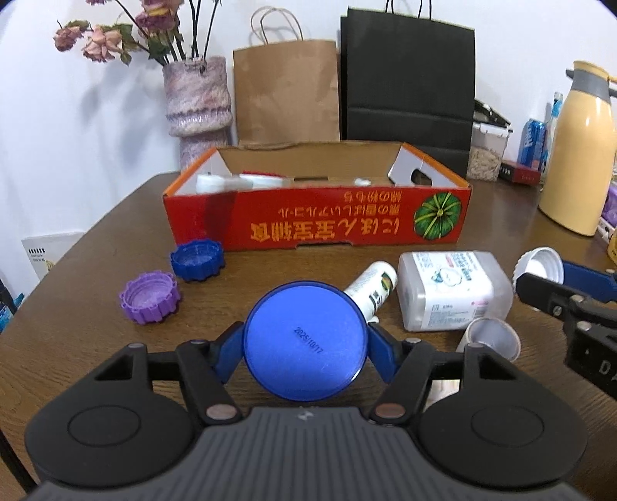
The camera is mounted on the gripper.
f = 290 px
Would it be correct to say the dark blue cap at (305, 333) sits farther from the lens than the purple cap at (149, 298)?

no

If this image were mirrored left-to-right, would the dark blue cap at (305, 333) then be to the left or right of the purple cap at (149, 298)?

left

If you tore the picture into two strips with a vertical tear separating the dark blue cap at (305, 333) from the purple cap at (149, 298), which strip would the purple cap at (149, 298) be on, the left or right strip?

left

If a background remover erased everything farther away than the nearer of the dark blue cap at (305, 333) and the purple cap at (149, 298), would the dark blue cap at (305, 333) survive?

yes

